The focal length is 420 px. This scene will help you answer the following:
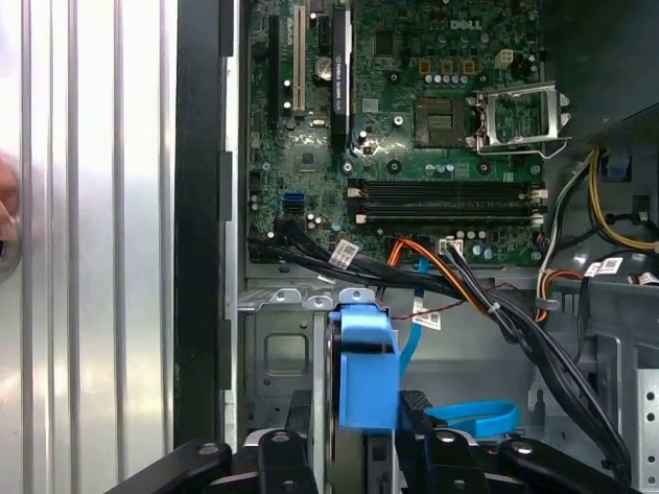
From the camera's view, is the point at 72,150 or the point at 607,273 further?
the point at 72,150

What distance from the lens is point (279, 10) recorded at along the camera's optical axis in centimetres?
34.8

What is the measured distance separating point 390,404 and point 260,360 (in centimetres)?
22.6

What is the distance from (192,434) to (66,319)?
24.3 cm

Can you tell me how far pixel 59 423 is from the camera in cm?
35.1

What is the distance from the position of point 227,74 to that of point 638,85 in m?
0.246

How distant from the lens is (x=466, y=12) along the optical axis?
1.152 ft

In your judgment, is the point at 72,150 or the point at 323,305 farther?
the point at 72,150

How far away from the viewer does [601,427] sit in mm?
233

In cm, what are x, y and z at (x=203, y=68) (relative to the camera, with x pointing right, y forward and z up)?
(-5.6, 18.4, 8.0)

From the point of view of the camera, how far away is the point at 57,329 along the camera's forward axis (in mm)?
354

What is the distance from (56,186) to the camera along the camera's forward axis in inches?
14.07

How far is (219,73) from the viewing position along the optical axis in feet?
0.616

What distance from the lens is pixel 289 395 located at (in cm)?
35.2

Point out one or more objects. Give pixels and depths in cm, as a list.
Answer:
- blue carrier [366,361]: 14.8 cm

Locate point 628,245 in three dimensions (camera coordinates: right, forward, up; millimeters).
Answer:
(224, 308, 1)

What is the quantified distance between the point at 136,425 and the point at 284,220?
0.741ft

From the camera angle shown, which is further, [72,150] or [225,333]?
[72,150]
